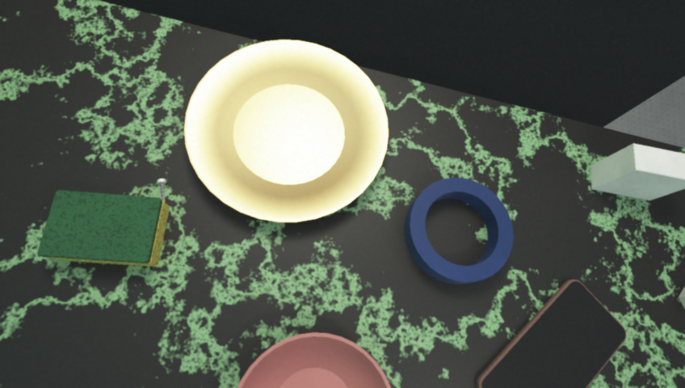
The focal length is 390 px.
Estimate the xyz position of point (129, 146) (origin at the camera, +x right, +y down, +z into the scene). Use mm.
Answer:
(-221, -49, 400)

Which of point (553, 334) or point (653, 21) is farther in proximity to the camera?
point (653, 21)

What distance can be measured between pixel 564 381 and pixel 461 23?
19.55 inches

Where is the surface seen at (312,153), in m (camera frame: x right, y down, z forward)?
(-0.033, -0.043, 0.415)

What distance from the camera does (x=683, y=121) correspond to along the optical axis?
4.416ft

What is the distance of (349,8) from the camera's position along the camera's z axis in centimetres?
61.3

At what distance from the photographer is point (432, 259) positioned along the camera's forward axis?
0.373 m

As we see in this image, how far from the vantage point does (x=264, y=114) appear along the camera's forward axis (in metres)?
0.423

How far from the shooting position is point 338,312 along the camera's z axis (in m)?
0.372

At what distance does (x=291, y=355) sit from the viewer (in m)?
0.339

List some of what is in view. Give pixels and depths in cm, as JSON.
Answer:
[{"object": "sponge", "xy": [104, 229], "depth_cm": 34.6}, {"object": "plate", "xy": [286, 130], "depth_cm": 42.0}, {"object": "box", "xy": [640, 172], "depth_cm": 38.6}]

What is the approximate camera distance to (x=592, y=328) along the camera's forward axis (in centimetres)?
38.4

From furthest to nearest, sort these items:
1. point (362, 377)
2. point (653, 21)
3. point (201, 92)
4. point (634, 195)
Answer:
point (653, 21), point (634, 195), point (201, 92), point (362, 377)

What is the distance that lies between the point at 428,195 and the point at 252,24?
50.0 cm

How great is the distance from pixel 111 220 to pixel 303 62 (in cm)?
25.5

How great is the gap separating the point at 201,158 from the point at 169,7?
0.474 metres

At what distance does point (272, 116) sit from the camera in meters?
0.423

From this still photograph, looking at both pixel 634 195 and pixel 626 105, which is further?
pixel 626 105
